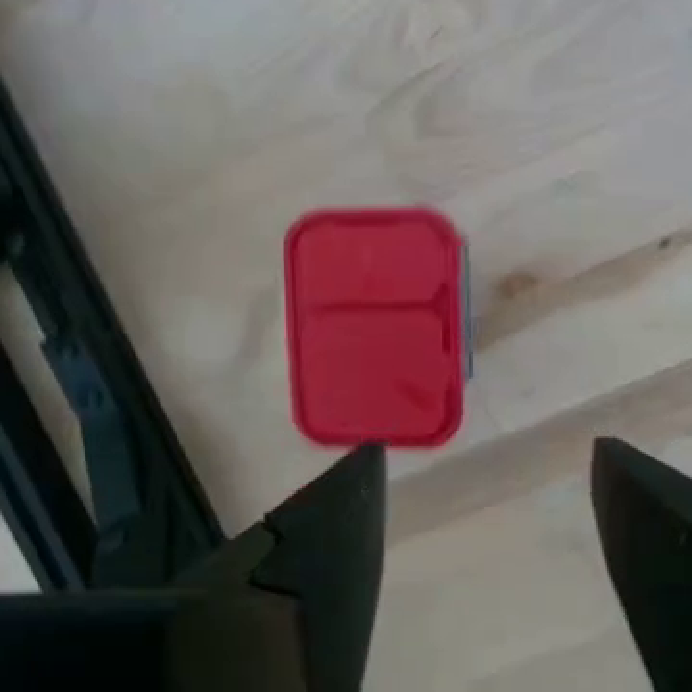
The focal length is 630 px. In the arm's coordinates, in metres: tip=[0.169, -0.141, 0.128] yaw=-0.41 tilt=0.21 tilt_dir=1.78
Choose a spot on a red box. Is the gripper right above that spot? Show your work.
Red box: pixel (373, 258)
Going straight down, the gripper lands at: (498, 337)
Offset right in the picture: about -0.034 m
Offset up in the picture: about 0.033 m
Picture right, in the arm's axes = (cos(yaw), sin(yaw)) = (cos(-0.41), sin(-0.41)) = (0.917, -0.399)
Picture up, in the arm's axes = (-sin(yaw), cos(yaw)) = (0.399, 0.917)
Move = offset right * picture right + offset up * picture up = -0.034 * (0.917, -0.399) + 0.033 * (0.399, 0.917) = (-0.018, 0.044) m
Target = tip + move = (0.169, -0.141) + (-0.018, 0.044) = (0.151, -0.097) m
Distance to move = sqrt((-0.018)^2 + 0.044^2) = 0.048 m
Lined up (within 0.02 m)? 0.048 >= 0.02, so no
